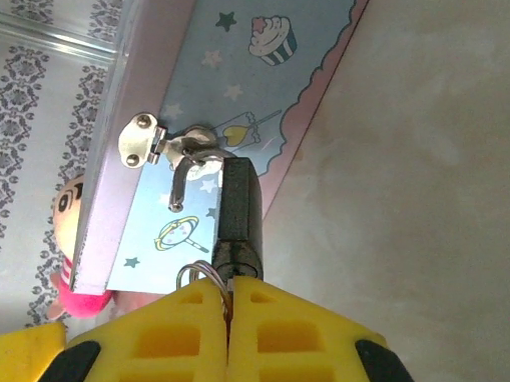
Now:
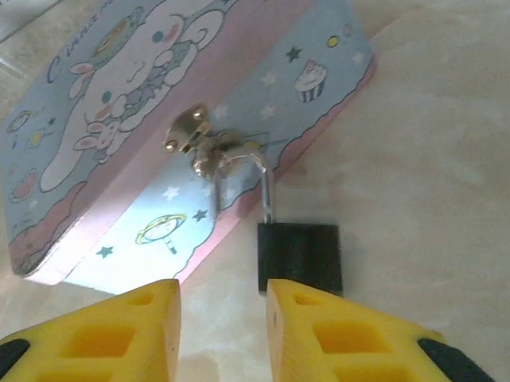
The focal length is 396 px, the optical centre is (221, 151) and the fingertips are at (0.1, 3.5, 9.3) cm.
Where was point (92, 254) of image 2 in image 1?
[119, 267]
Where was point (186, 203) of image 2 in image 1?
[190, 205]
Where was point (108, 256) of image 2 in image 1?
[137, 265]
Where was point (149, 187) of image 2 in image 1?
[139, 203]
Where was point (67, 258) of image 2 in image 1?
[97, 273]
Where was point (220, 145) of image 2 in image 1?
[192, 142]
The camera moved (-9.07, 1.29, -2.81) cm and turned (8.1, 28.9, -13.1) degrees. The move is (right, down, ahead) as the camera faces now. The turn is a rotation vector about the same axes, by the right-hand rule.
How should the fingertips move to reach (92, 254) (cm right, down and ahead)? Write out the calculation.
In image 1: (119, 267)
Lens distortion: small
With the camera's turn undone = (119, 267) rotated by (-8.1, -28.9, 13.1) degrees = (-217, 320)
Disparity in x = -217 - 92 = -309 px
Pixels from centre = -217 - 221 = -438 px
Depth = (focal length × move right - pixels from centre × move ahead) / disparity = (396 × (-9.07) - (-438) × (-2.81)) / (-309) = (-3591.72 - 1230.78) / (-309) = -4822.5 / (-309) = 15.6 cm
Right of the camera = (x - centre x) × depth / focal length = (92 - 221) × 15.6 / 396 = -5.1 cm
Down from the camera = (y - centre y) × depth / focal length = (254 - 151) × 15.6 / 396 = 4.1 cm
Offset = (right, down, depth) - fingertips = (-5.1, 4.1, 15.6) - (0.1, 3.5, 9.3) = (-5.2, 0.6, 6.3) cm
Between the fingers? no
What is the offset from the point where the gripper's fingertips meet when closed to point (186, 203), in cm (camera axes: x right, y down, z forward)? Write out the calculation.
In image 1: (190, 205)
Lens distortion: small
With the camera's turn undone = (190, 205) rotated by (-8.1, -28.9, 13.1) degrees = (-67, 244)
Disparity in x = -67 - 186 = -253 px
Pixels from centre = -67 - 221 = -288 px
Depth = (focal length × move right - pixels from centre × move ahead) / disparity = (396 × (-9.07) - (-288) × (-2.81)) / (-253) = (-3591.72 - 809.28) / (-253) = -4401 / (-253) = 17.4 cm
Right of the camera = (x - centre x) × depth / focal length = (186 - 221) × 17.4 / 396 = -1.5 cm
Down from the camera = (y - centre y) × depth / focal length = (203 - 151) × 17.4 / 396 = 2.3 cm
Offset = (right, down, depth) - fingertips = (-1.5, 2.3, 17.4) - (0.1, 3.5, 9.3) = (-1.6, -1.2, 8.1) cm
Between the fingers? no
